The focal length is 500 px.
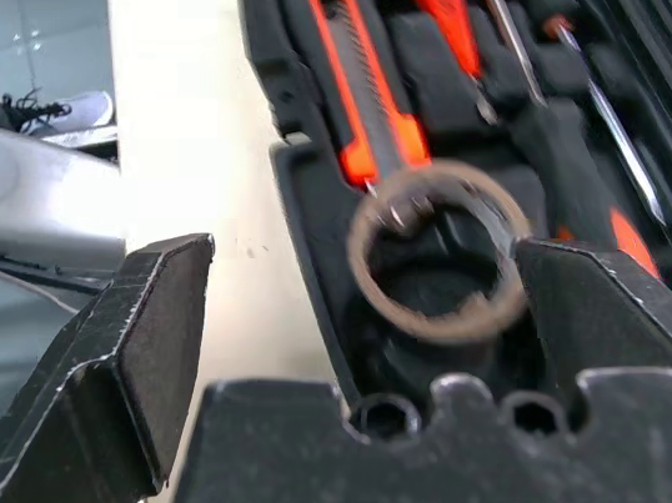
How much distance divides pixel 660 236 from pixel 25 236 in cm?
36.1

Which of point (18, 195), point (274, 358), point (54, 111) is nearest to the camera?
point (274, 358)

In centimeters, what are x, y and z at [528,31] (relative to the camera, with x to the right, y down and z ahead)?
(7.5, -8.5, 18.9)

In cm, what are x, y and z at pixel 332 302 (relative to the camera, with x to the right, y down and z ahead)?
(-0.1, 1.5, 14.6)

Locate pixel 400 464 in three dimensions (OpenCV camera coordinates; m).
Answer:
(0.006, 0.019, 0.044)

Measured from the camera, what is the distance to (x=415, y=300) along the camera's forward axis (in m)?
0.151

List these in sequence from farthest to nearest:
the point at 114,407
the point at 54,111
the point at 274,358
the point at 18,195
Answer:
the point at 54,111
the point at 18,195
the point at 274,358
the point at 114,407

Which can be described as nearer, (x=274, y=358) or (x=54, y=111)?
(x=274, y=358)

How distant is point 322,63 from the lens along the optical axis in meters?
0.182

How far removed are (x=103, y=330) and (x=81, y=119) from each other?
1082mm

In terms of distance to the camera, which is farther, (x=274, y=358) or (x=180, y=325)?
(x=274, y=358)

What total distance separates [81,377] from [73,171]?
1.152 ft

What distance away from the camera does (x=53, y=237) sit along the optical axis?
1.139 feet

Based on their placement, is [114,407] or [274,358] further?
[274,358]

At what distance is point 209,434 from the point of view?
0.160ft

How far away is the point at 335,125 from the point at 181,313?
108 millimetres

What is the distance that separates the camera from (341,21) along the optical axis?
0.614 ft

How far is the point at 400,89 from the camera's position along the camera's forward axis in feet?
0.578

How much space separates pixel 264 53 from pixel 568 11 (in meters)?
0.118

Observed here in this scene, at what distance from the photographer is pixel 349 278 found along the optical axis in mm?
149

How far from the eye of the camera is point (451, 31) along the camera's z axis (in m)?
0.185

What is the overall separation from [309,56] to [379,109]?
3.6 centimetres

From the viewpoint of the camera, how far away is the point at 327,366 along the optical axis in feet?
0.509
